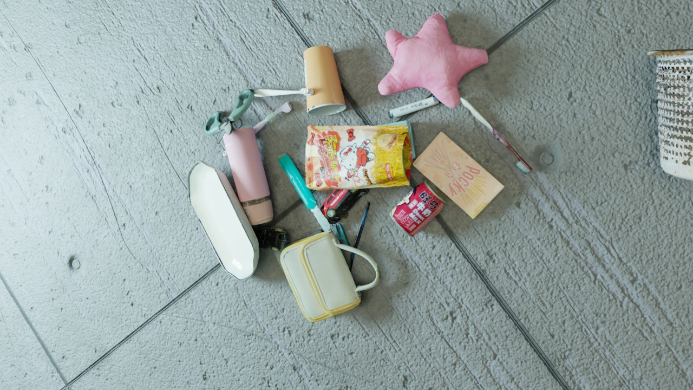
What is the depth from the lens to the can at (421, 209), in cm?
94.4
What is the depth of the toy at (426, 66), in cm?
91.9
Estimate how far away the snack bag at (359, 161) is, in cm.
92.8
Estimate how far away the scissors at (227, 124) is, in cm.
101.0
